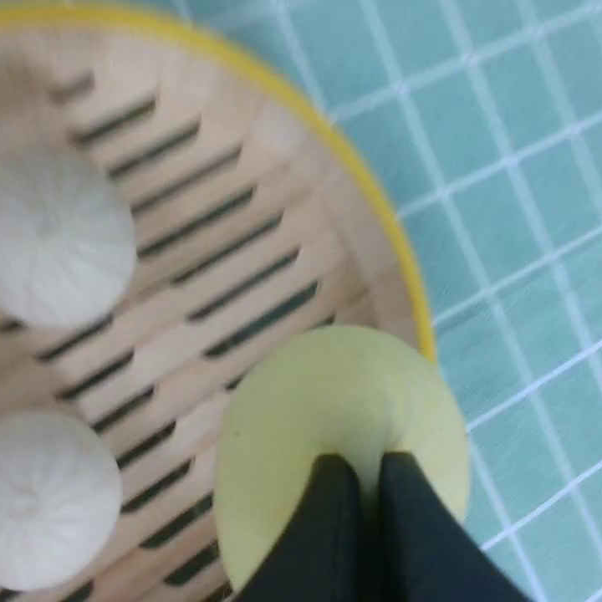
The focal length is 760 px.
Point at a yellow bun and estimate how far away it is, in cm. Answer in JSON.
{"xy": [344, 395], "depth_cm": 12.1}
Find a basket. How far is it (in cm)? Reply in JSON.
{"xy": [273, 252], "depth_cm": 27.0}
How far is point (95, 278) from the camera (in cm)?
24.7
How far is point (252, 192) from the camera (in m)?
0.269
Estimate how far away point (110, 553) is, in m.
0.241
